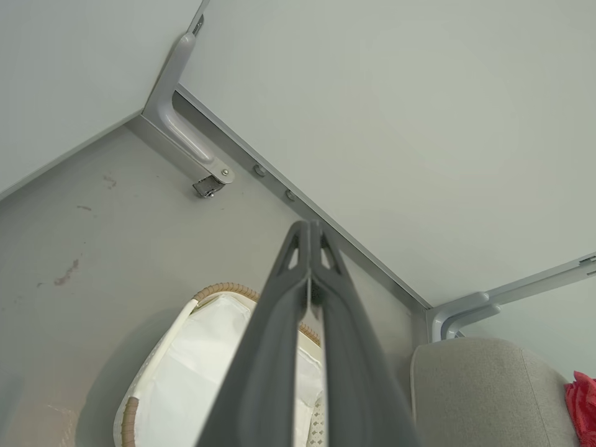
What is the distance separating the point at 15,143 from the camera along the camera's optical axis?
0.303 m

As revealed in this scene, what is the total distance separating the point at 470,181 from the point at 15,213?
2.627 feet

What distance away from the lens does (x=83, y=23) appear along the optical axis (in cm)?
26.1

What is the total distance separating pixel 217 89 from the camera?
623 mm

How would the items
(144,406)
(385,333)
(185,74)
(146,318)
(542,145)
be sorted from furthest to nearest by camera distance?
(385,333)
(185,74)
(542,145)
(146,318)
(144,406)

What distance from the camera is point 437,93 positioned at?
0.530 meters

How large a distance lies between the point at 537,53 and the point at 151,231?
0.711 metres

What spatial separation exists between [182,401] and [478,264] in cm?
73.5

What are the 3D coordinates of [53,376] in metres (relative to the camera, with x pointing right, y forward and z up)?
(-0.304, 0.368, -0.191)

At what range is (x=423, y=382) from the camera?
610 millimetres

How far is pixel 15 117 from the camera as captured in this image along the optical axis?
10.88 inches

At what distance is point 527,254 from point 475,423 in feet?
1.394

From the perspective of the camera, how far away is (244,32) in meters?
0.538

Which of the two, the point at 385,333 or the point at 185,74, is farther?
the point at 385,333

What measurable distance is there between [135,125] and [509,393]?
85.7 cm

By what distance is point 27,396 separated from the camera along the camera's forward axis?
343mm

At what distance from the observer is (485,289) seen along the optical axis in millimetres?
818

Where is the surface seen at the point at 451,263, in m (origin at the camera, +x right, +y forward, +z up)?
(0.404, 0.786, -0.104)

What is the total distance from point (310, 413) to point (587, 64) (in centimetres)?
71.0

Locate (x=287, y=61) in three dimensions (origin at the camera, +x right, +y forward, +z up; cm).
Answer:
(-1.9, 55.5, 30.6)

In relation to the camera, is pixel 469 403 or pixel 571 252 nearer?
pixel 469 403

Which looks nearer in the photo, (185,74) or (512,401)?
(512,401)

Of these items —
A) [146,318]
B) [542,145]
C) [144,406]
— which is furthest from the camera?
[542,145]
